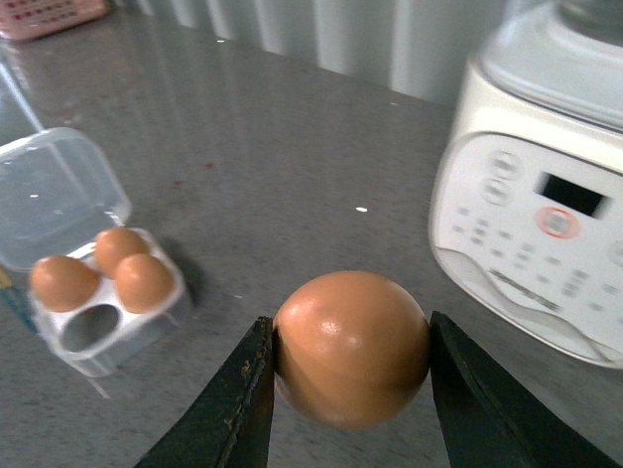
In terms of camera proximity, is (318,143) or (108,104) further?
(108,104)

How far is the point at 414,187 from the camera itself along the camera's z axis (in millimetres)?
426

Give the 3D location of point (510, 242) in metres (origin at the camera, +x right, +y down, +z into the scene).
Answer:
(0.121, 0.005, 0.239)

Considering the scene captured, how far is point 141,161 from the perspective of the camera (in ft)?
1.685

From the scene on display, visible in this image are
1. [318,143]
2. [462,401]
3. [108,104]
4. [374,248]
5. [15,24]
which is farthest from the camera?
[15,24]

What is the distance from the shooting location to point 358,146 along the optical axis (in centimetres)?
49.5

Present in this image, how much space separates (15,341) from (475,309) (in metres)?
0.377

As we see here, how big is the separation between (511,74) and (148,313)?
0.282 metres

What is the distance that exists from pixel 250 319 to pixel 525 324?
0.203 metres

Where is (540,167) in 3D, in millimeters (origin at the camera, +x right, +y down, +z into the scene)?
(117, -34, 201)

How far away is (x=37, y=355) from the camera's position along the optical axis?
312mm

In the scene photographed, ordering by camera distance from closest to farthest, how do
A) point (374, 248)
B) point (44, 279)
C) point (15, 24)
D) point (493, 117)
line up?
point (493, 117), point (44, 279), point (374, 248), point (15, 24)

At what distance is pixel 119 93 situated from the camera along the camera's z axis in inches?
26.70

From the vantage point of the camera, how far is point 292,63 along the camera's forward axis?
2.338 ft

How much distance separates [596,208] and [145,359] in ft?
1.015

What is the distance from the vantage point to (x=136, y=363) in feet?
0.986

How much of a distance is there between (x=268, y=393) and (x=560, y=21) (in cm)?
25.7

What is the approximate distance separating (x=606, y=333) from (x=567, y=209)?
0.082 meters

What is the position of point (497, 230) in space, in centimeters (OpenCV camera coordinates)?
(11.4, -0.2, 24.1)

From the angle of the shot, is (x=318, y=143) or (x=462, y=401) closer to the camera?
(x=462, y=401)

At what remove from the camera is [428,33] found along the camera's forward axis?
494 millimetres

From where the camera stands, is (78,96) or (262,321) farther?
(78,96)

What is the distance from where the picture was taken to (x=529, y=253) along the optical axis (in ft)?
0.764
